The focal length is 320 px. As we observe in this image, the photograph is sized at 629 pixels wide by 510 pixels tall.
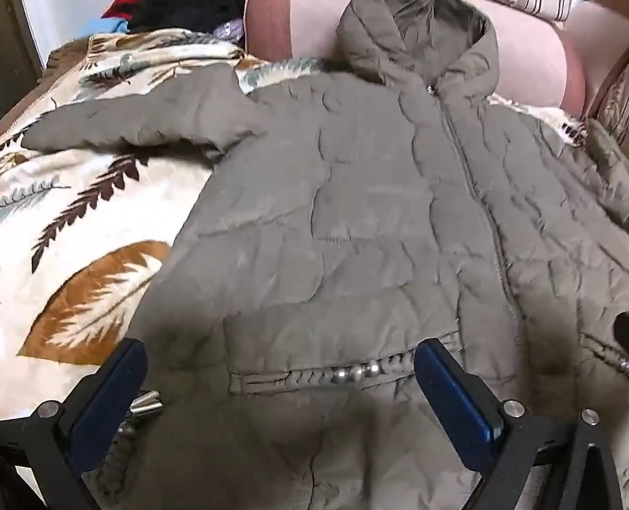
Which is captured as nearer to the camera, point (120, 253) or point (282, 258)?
point (282, 258)

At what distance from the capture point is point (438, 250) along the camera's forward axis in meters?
0.222

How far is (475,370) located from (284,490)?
12.3cm

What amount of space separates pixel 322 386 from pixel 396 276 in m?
0.084

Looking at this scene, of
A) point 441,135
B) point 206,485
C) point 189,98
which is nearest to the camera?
point 206,485

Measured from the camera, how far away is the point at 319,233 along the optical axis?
22.3cm

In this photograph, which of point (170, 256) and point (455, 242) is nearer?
point (170, 256)

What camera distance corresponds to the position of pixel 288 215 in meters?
0.230

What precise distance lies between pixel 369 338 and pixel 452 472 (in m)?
0.092

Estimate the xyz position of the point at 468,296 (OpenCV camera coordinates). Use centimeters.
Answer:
(10.5, 2.8, 19.5)

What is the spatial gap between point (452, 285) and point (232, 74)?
0.315m

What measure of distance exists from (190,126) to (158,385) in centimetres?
22.1

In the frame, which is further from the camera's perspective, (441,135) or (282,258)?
(441,135)

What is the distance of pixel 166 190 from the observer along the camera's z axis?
28.5cm

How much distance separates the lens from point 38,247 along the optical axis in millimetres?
224

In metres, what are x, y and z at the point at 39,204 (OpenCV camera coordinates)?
(-0.318, -0.058, 0.261)

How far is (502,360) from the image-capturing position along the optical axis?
0.538ft

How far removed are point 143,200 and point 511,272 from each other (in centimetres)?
33.6

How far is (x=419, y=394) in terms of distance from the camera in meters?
0.160

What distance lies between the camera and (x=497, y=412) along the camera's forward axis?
0.219 ft

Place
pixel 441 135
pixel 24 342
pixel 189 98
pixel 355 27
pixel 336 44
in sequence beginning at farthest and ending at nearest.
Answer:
1. pixel 336 44
2. pixel 355 27
3. pixel 441 135
4. pixel 189 98
5. pixel 24 342

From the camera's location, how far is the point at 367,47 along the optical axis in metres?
0.390

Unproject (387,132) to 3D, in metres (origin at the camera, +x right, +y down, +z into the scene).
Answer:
(0.081, -0.131, 0.318)
